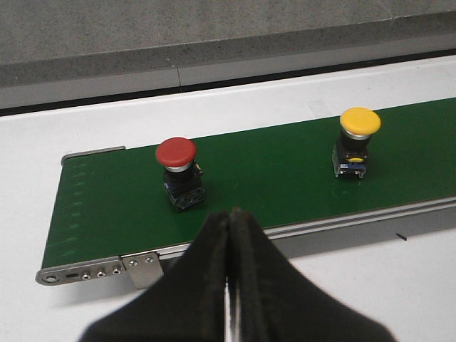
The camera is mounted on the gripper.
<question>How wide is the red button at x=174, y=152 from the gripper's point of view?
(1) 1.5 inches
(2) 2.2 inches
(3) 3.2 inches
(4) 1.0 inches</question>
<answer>1</answer>
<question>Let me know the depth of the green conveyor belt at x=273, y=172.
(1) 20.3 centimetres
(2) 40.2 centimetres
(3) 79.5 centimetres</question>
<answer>2</answer>
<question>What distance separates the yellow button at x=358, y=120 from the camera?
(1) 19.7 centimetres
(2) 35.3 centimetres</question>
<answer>2</answer>
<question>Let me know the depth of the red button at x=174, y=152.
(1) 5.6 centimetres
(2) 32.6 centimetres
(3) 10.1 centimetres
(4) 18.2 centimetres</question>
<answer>2</answer>
